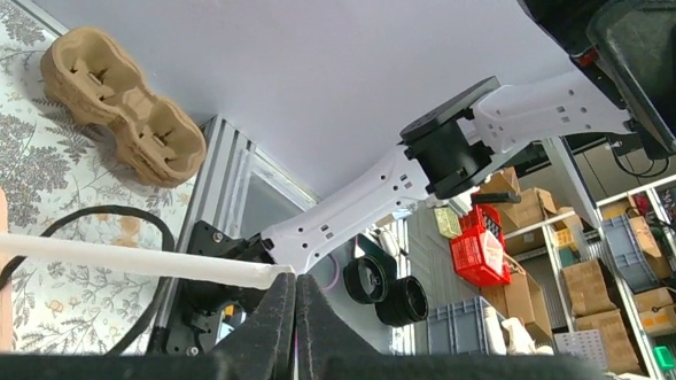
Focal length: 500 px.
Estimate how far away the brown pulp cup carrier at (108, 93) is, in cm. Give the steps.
Physical size ≈ 21.5 cm
Edges: (53, 43), (196, 172)
Apparent size = √((196 − 53)² + (172 − 43)²) = 193 px
Depth = focal length × physical size / apparent size = 500 × 21.5 / 193 = 55.7 cm
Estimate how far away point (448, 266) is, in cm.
342.5
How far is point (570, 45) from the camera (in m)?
0.268
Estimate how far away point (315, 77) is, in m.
0.759
